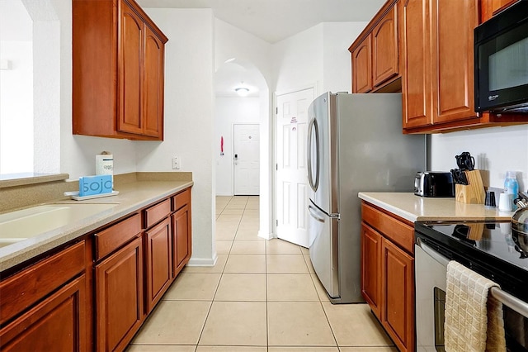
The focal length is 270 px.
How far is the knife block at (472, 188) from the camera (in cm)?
161.2
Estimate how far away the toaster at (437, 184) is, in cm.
183.5
